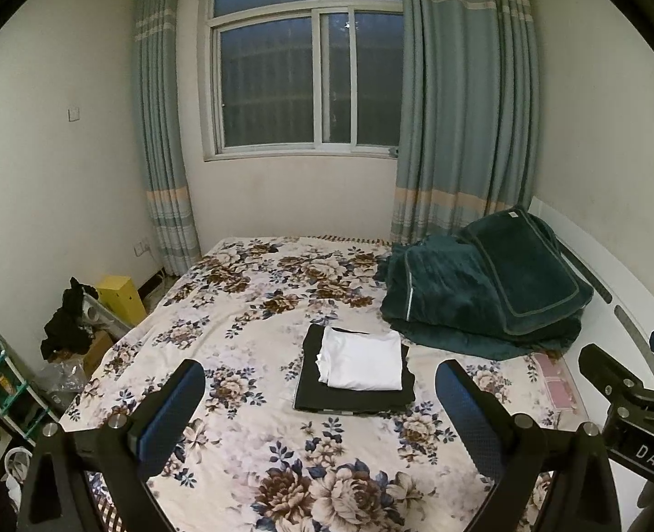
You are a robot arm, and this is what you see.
At which pixel can you see the folded black garment, and how far away, in centimeters? If it isn't there, say 'skip'. <353, 395>, 66 cm
Find the floral bedsheet and give the pixel. If it isn't there, say 'skip'. <271, 425>
Range to pixel <314, 222> in centimeters? Reply in plain English. It's 185 cm away.
Give a pixel on the folded white garment, and its distance along the optical axis in centimeters. If it isn't there, say 'skip'. <363, 364>, 71 cm
